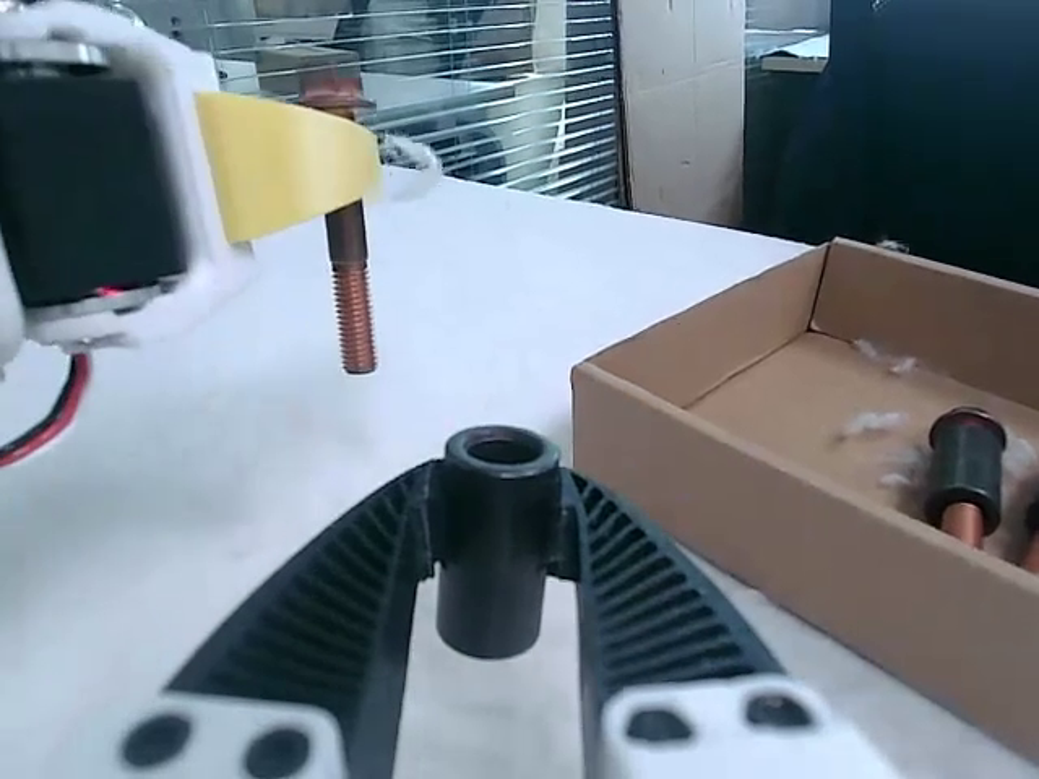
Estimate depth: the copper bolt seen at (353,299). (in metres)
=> 0.188 metres
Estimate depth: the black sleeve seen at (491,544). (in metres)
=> 0.118 metres
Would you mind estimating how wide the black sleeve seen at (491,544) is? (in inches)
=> 0.8 inches
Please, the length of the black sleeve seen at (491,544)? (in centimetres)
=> 4.0 centimetres
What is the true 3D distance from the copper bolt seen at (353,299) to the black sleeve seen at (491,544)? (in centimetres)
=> 9.4 centimetres
